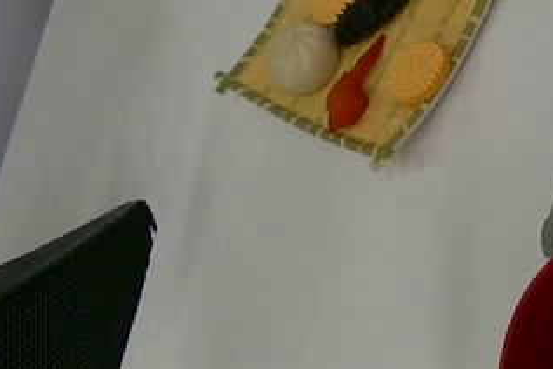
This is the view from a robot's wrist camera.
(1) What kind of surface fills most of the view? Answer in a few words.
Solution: a plain white surface
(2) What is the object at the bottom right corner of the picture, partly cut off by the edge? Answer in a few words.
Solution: a red, round-edged object
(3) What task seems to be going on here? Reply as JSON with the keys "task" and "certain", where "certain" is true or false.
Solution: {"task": "possibly picking up or arranging food-like items on a woven mat", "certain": false}
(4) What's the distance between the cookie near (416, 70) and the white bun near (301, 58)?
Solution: Roughly 10.0 centimeters.
